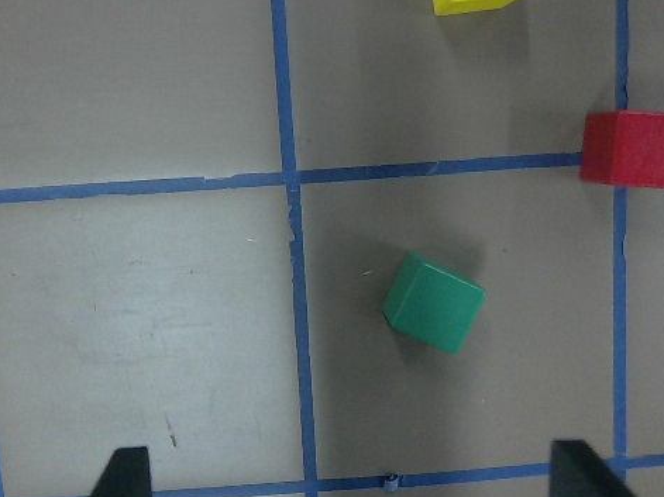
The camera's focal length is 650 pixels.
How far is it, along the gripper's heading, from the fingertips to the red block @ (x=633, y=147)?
274 millimetres.
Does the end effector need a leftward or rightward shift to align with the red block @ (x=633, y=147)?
Right.
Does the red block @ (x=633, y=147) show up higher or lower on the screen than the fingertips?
Higher.
